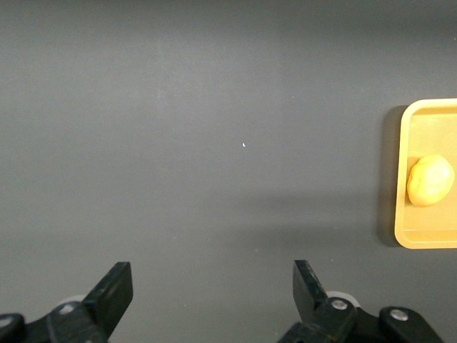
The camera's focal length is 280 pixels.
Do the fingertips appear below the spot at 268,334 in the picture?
No.
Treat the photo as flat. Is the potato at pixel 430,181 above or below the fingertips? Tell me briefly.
In the photo, the potato at pixel 430,181 is above the fingertips.
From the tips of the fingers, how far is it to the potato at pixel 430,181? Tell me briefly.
The potato at pixel 430,181 sits 0.449 meters from the gripper's fingertips.
